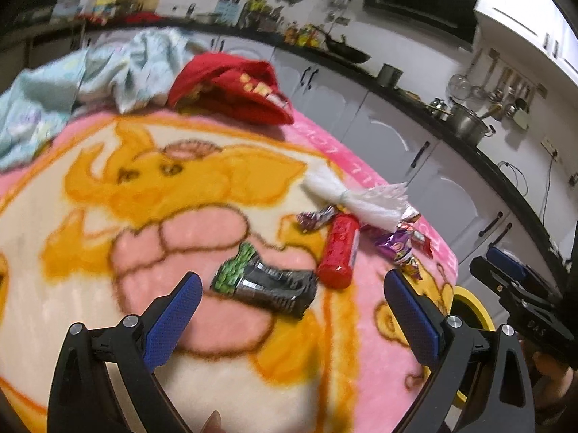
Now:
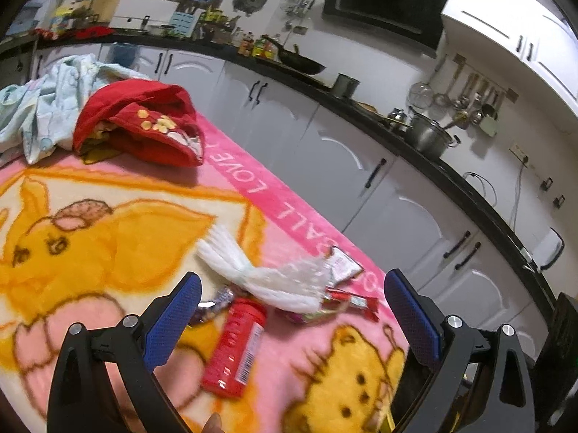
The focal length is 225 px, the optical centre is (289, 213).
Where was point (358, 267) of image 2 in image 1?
[417, 212]
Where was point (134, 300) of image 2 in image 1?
[254, 211]
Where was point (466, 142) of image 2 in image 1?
[501, 133]
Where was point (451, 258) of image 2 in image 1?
[485, 236]
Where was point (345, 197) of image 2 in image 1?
[392, 175]
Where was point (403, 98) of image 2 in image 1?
[443, 89]
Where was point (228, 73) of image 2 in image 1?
[278, 59]
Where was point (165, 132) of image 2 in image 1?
[264, 95]
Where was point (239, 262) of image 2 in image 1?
[340, 187]
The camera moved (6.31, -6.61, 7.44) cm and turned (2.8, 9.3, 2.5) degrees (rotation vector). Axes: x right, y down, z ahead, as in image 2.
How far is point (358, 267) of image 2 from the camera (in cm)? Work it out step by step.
Match in image 1: (417, 212)
Lens distortion: too large to triangulate
Estimated depth ≈ 28.7 cm
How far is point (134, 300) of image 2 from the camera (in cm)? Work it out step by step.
Match in image 1: (254, 211)
Lens distortion: too large to triangulate
Estimated depth ≈ 15.3 cm
